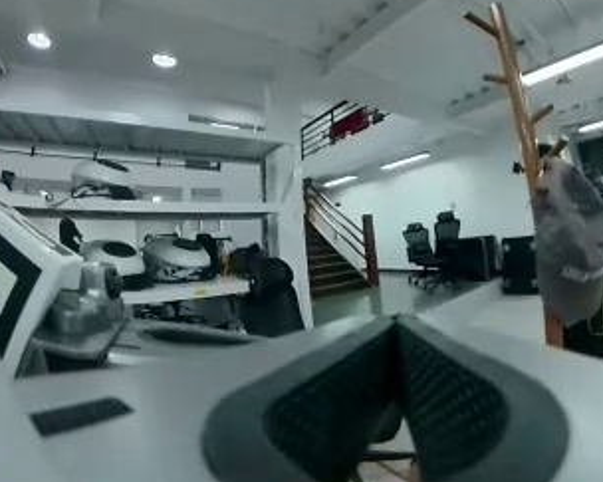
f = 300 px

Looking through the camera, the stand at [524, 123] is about 0.42 m away.
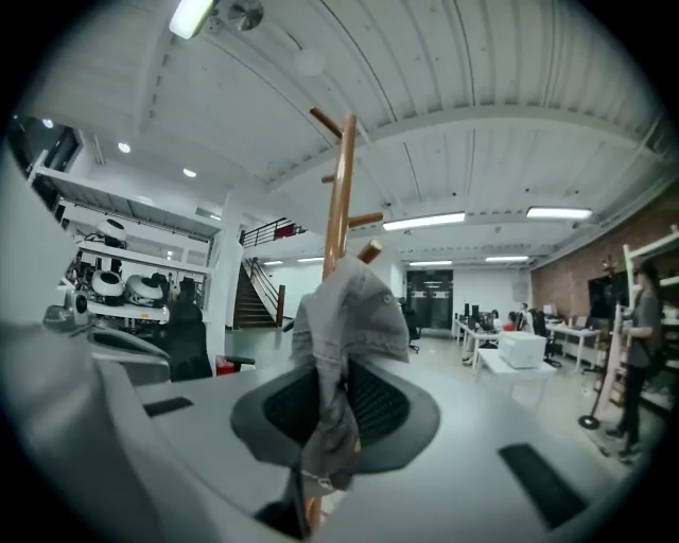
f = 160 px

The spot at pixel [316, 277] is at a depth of 5.00 m.
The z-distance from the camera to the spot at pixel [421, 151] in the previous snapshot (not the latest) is 5.04 m.
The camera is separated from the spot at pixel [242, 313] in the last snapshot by 3.94 m.
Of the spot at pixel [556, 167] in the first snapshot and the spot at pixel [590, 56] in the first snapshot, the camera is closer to the spot at pixel [556, 167] in the first snapshot.
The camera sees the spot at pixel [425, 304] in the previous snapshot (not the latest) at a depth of 3.76 m.
